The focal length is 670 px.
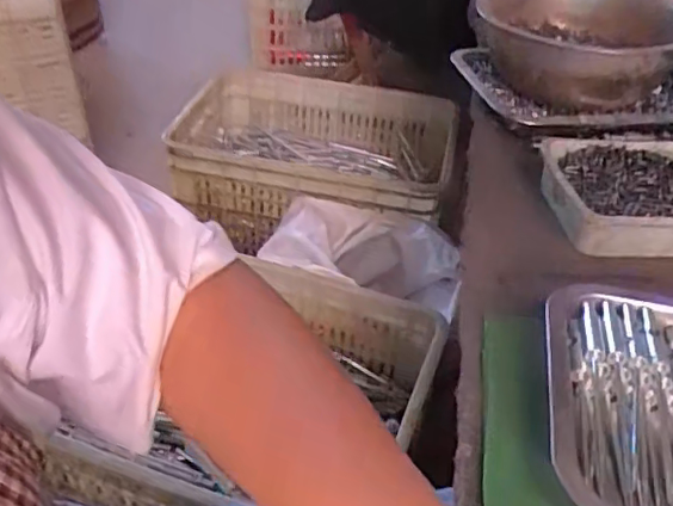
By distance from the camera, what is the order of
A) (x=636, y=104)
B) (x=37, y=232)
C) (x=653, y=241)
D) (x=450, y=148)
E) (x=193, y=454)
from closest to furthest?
(x=37, y=232)
(x=653, y=241)
(x=636, y=104)
(x=193, y=454)
(x=450, y=148)

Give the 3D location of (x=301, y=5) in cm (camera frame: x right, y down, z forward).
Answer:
(-10.1, -71.3, 192.3)

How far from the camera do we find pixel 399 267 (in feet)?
3.70

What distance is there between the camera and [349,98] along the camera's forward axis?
54.18 inches

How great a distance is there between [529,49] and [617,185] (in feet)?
0.57

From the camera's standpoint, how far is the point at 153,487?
2.258 ft

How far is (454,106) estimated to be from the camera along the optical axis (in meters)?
1.37

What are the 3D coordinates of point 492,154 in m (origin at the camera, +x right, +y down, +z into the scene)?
(0.157, -0.099, 0.674)

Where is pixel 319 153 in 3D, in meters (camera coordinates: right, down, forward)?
(-0.037, -0.215, 1.441)

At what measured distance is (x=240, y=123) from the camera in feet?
4.82

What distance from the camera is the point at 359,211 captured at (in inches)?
45.13

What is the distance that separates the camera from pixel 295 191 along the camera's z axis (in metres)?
1.18

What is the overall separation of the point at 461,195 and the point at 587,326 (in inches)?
27.11

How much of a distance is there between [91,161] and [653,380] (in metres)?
0.35

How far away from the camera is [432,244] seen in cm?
105.4

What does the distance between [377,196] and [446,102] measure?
33.0cm

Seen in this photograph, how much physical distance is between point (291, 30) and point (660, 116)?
133.4cm

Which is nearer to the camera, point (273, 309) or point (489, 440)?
point (273, 309)

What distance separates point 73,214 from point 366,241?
89.5 centimetres

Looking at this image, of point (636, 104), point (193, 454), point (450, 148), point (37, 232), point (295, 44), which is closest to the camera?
point (37, 232)

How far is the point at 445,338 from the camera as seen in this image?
898mm

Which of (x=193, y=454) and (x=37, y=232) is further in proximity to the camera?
(x=193, y=454)

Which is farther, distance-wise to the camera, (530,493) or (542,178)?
(542,178)
